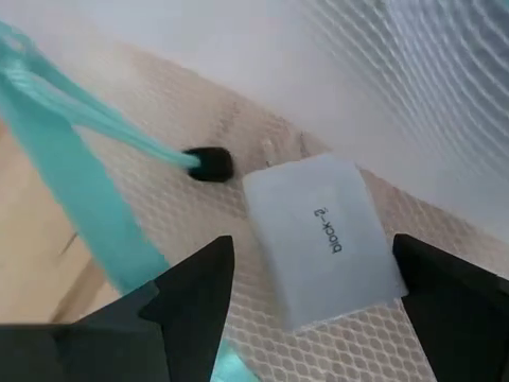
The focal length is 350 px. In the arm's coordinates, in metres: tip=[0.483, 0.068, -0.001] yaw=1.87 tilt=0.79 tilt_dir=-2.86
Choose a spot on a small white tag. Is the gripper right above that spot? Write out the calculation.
Small white tag: at (326, 239)
Going straight down, the gripper lands at: (316, 250)
Gap right in the image: about 0.002 m
Gap up in the image: about 0.000 m
Image right, in the arm's axes = (cos(yaw), sin(yaw)) = (cos(1.87), sin(1.87)) = (-0.295, 0.956)
Image up, in the arm's axes = (-sin(yaw), cos(yaw)) = (-0.956, -0.295)
Move = gap right * image right + gap up * image up = 0.002 * (-0.295, 0.956) + 0.000 * (-0.956, -0.295) = (-0.001, 0.002) m
Target = tip + move = (0.483, 0.068) + (-0.001, 0.002) = (0.482, 0.070) m
Length of the move = sqrt((-0.001)^2 + 0.002^2) = 0.002 m
Lined up (within 0.02 m)? 0.002 < 0.02, so yes
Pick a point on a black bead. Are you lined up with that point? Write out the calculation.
Black bead: at (210, 162)
Going straight down, the gripper lands at: (316, 250)
Gap right in the image: about -0.036 m
Gap up in the image: about 0.031 m
Image right, in the arm's axes = (cos(yaw), sin(yaw)) = (cos(1.87), sin(1.87)) = (-0.295, 0.956)
Image up, in the arm's axes = (-sin(yaw), cos(yaw)) = (-0.956, -0.295)
Move = gap right * image right + gap up * image up = -0.036 * (-0.295, 0.956) + 0.031 * (-0.956, -0.295) = (-0.019, -0.044) m
Target = tip + move = (0.483, 0.068) + (-0.019, -0.044) = (0.464, 0.024) m
Length of the move = sqrt((-0.019)^2 + (-0.044)^2) = 0.048 m
Lined up (within 0.02 m)? 0.048 >= 0.02, so no
